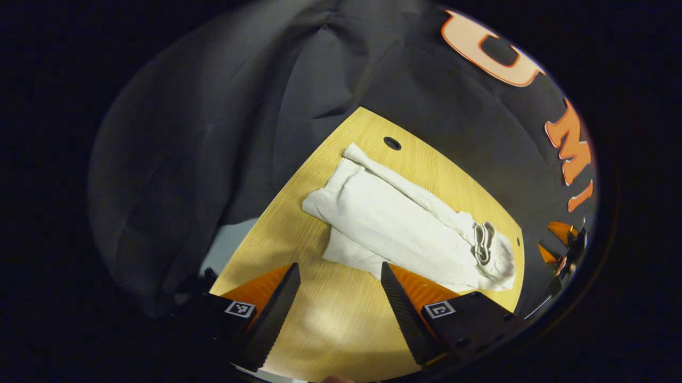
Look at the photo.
**Depth of the surface at <310, 147> minus depth of the wooden table seen at <330, 319>? Roughly is fine. Tell me briefly.**
Depth difference is 0.35 m.

**What's the camera depth reading for the black cloth wall seen at <256, 106>? Roughly is fine. Tell me briefly.**
The camera is 0.39 m from the black cloth wall seen at <256, 106>.

**the cuffs seen at <325, 199> or the surface at <396, 166> nearer to camera
Tell me briefly.**
the cuffs seen at <325, 199>

